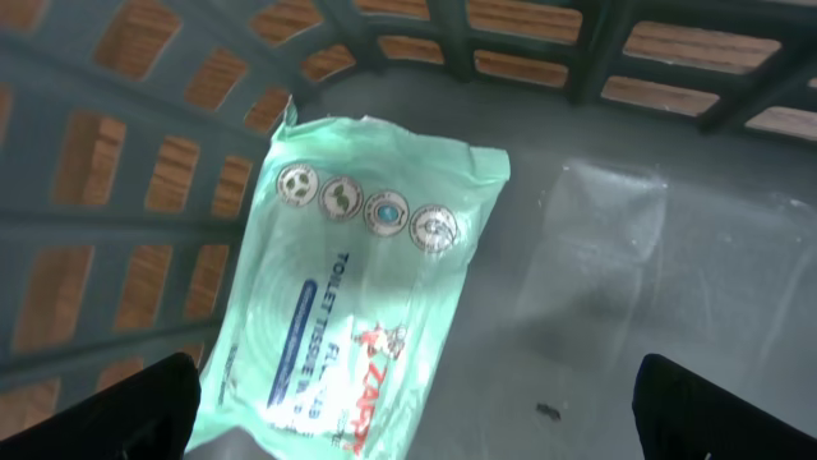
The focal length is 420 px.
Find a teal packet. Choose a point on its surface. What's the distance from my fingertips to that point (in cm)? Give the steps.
Where the fingertips would meet: at (406, 377), depth ≈ 9.5 cm
Teal packet: at (375, 197), depth ≈ 13.4 cm
Forward = object depth - fingertip depth = 13.4 - 9.5 = 3.9 cm
Right of the fingertips ≈ -1.0 cm
Down from the fingertips ≈ -4.5 cm
Total distance = √(forward² + right² + down²) = √(3.9² + (-1.0)² + (-4.5)²) = 6.0 cm
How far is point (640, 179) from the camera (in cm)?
12.7
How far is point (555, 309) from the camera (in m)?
0.136
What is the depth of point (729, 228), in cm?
12.2
